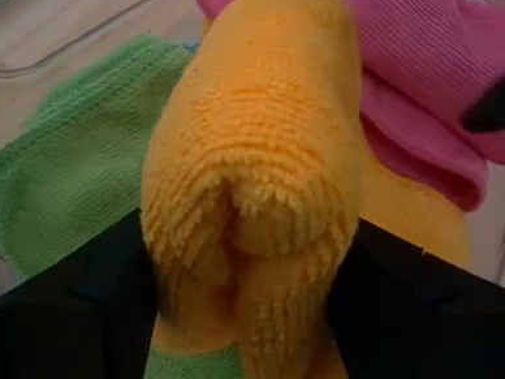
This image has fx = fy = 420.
(1) Does the end effector need a leftward or rightward shift to align with the green towel located at 63,175?
(A) right (B) left
Solution: B
(2) What forward advance puts the fingertips level with the green towel located at 63,175?
(A) 3.2 inches (B) 1.6 inches (C) 6.6 inches
Solution: B
(3) I'd like the distance from the camera to the orange towel located at 264,177.
(A) 2.7 inches (B) 0.6 inches (C) 1.6 inches (D) 1.0 inches
Solution: A
(4) Please tell me if, in the camera image, the end effector must shift up or down to be aimed at the orange towel located at 264,177.
(A) down (B) up
Solution: B
